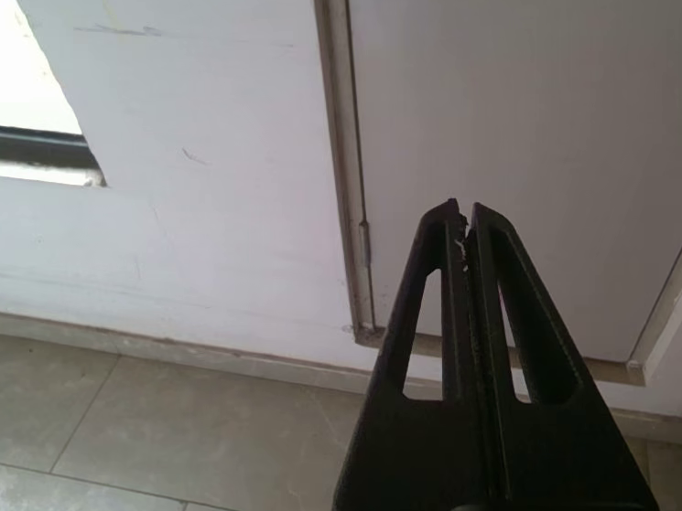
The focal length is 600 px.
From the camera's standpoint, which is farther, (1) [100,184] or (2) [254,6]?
(1) [100,184]

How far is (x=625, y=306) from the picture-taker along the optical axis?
98.8cm

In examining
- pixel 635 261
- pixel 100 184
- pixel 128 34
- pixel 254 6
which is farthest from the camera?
pixel 100 184

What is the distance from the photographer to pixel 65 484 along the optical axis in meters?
1.27

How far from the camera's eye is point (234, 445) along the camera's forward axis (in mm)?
1281

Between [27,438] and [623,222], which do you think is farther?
[27,438]

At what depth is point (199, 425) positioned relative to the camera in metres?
1.32

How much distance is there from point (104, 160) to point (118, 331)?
532 millimetres

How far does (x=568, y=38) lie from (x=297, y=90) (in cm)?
35.1

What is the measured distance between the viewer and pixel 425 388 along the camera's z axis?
1.25 meters

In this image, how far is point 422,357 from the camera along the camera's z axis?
1194mm

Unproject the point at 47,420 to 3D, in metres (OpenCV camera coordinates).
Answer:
(-0.620, 0.352, 1.368)

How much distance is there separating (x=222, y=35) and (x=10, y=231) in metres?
0.70

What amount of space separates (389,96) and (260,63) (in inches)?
6.86

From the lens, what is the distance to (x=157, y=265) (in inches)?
46.89

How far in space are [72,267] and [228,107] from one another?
1.974 ft

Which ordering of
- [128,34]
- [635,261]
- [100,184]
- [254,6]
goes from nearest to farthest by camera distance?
[254,6]
[128,34]
[635,261]
[100,184]

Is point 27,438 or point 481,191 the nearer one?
point 481,191

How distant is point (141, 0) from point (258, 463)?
0.88 meters

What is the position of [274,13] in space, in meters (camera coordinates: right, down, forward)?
(-0.078, -0.296, 0.740)

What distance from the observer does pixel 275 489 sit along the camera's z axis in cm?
121.4

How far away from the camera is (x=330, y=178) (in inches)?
35.91

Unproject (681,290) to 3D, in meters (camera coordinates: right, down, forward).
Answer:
(0.550, 0.056, 0.911)
